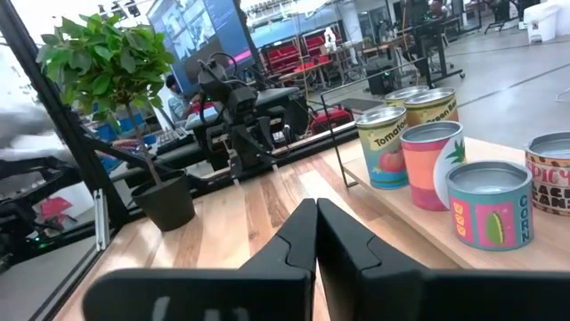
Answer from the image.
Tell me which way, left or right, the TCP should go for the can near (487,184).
Right.
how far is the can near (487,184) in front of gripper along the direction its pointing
13.8 cm.
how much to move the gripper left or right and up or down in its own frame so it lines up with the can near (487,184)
16.6 cm to the right, 5.1 cm down.
